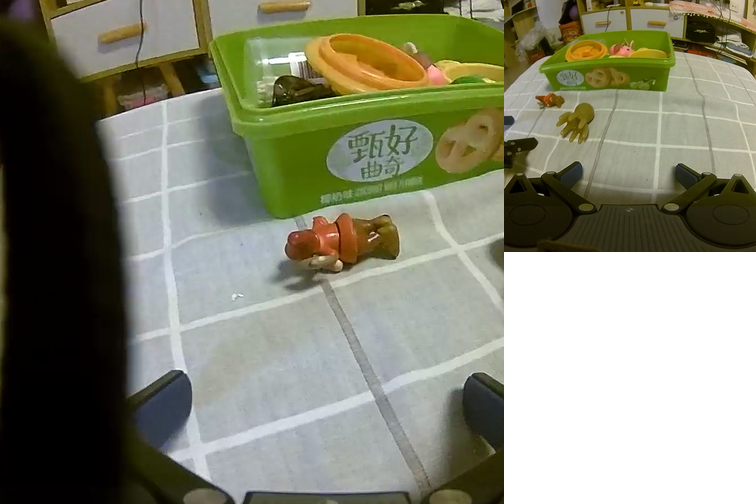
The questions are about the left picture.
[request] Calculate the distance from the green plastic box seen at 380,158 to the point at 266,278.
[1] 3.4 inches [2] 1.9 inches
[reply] [1]
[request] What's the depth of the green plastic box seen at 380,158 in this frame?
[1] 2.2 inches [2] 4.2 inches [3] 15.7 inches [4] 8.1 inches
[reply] [4]
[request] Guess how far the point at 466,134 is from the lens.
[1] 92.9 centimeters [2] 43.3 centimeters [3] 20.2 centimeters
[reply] [3]
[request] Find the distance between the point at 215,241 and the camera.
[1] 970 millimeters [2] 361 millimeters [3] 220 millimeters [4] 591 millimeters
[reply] [3]
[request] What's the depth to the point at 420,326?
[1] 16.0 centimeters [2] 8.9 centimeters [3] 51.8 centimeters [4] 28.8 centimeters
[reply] [1]
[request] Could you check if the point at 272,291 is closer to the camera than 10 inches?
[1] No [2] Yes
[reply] [2]
